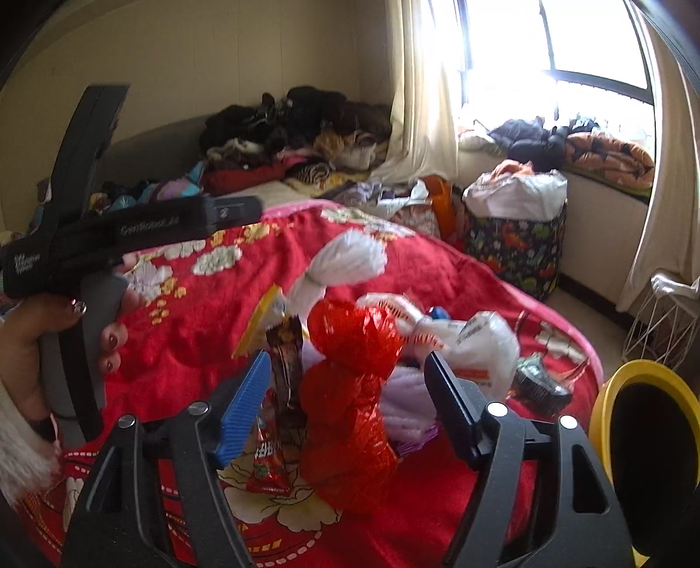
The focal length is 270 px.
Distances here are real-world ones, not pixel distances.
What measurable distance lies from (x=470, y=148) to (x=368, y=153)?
663 mm

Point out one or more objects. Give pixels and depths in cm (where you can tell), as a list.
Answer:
- red plastic bag (350, 375): 14.6 cm
- fluffy white sleeve cuff (19, 450)
- red blanket (196, 323): 28.7 cm

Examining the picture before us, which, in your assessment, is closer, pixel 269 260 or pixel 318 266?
pixel 318 266

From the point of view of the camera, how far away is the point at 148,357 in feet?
0.78

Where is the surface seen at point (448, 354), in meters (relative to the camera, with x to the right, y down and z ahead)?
(0.065, 0.044, 0.164)

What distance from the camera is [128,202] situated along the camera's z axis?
3.518 ft

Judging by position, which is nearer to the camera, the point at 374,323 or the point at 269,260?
the point at 374,323

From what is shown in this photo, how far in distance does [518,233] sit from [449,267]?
0.77 meters

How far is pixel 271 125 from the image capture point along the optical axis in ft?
4.76

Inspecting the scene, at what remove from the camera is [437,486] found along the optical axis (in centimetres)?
13.8

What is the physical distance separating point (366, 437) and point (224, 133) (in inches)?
73.57

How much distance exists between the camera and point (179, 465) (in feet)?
0.14

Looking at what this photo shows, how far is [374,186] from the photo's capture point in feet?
4.70

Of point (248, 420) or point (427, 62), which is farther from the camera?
point (427, 62)

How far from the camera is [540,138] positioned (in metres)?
0.96

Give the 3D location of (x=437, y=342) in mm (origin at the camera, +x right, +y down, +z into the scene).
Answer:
(61, 38, 176)

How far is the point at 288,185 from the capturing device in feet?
5.10

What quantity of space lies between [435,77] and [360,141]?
0.69 m
